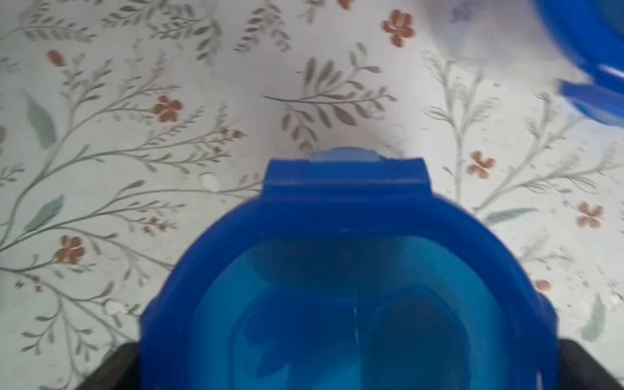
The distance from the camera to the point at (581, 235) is 21.6 cm.
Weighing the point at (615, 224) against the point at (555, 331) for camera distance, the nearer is the point at (555, 331).
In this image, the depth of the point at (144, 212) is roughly 24.9 cm.
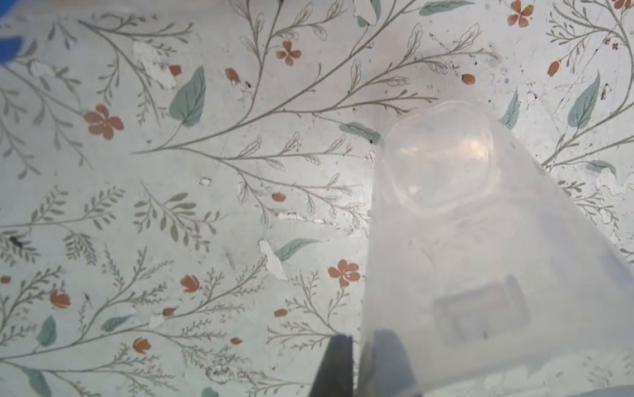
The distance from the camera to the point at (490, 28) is 18.1 cm.
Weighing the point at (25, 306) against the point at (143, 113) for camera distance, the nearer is the point at (143, 113).
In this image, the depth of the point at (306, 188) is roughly 23.1 cm.
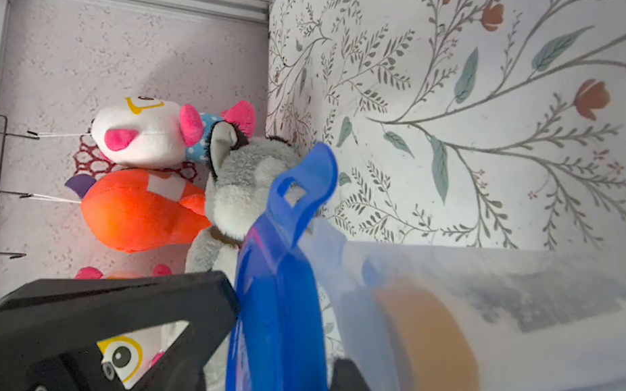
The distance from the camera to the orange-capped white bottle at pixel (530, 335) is 13.7 cm.
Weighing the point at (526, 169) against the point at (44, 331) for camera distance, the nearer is the point at (44, 331).
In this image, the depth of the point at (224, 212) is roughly 43.1 cm.
